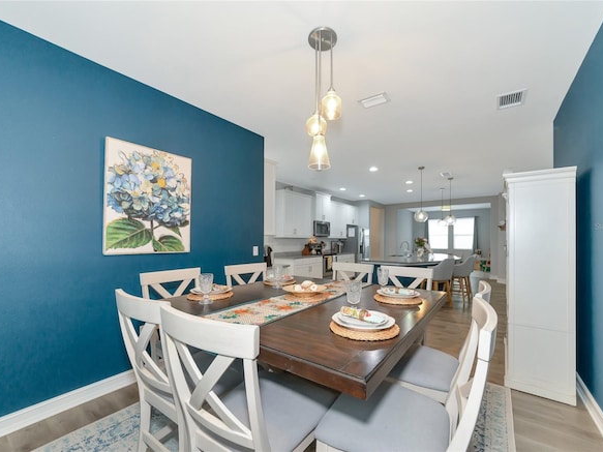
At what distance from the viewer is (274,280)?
7.50 feet

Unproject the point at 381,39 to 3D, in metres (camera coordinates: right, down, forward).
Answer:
(0.53, -1.24, 1.84)

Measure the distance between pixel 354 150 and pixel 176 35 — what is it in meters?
2.74

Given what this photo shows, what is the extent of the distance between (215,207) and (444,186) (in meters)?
5.73

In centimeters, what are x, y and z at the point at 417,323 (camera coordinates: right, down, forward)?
(56, 48, 135)

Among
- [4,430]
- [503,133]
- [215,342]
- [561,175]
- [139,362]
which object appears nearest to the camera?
[215,342]

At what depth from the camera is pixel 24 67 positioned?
1812mm

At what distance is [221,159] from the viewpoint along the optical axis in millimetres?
3080

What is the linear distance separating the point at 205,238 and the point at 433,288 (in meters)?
4.69

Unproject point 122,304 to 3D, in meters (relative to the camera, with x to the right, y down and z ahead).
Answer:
(-0.81, 0.35, 1.24)

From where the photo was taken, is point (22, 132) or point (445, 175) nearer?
point (22, 132)

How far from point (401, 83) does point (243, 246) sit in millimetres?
2348

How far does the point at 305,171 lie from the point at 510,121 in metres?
3.12

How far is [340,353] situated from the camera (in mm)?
1011

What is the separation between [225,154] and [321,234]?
13.2 feet

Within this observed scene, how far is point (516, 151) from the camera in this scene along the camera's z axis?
4.08 metres

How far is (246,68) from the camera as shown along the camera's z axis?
2.18 m

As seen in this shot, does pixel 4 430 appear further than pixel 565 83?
No

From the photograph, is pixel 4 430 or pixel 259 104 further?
pixel 259 104

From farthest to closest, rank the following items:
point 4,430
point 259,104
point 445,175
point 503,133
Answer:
point 445,175
point 503,133
point 259,104
point 4,430

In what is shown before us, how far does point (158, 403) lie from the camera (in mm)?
1316

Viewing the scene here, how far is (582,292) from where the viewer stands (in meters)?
2.23

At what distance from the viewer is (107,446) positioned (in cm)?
159
